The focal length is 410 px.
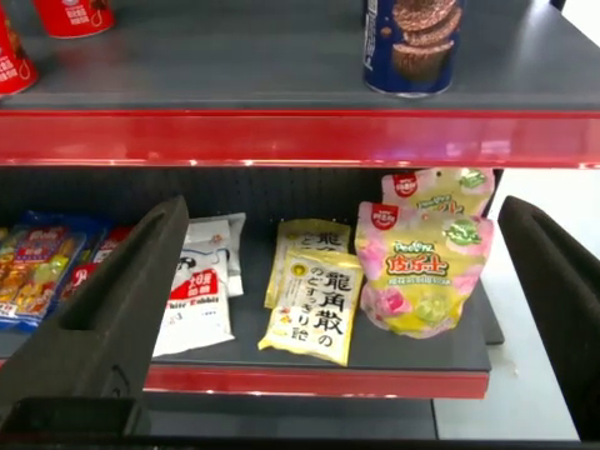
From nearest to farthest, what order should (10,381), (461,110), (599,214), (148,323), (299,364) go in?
(10,381) → (148,323) → (461,110) → (299,364) → (599,214)

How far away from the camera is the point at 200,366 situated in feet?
1.99

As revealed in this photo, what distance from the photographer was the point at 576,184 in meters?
1.63

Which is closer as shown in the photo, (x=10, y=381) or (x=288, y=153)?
(x=10, y=381)

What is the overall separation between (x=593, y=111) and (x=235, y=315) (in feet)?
1.77

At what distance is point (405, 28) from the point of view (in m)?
0.26

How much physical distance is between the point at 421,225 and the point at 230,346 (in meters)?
0.33

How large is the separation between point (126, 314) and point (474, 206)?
0.61 meters

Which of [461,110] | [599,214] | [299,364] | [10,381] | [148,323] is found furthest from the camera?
[599,214]

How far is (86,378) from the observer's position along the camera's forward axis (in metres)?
0.07

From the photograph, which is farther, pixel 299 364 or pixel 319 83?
pixel 299 364

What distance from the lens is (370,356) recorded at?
60.1 centimetres

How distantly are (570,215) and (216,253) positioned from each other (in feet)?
4.70

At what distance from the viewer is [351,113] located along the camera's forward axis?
284 millimetres

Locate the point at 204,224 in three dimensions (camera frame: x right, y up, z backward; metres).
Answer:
(-0.166, 0.000, -0.724)

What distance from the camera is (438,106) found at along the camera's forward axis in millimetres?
280

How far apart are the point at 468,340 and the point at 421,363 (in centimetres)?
8.5

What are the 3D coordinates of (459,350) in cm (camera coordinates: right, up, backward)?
(23.8, -18.8, -60.4)

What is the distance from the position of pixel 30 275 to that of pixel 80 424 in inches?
30.24

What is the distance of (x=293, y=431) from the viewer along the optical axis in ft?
3.04

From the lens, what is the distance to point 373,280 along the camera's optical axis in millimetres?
581

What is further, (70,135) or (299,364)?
(299,364)

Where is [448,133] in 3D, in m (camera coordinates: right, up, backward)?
(0.104, 0.064, -0.284)
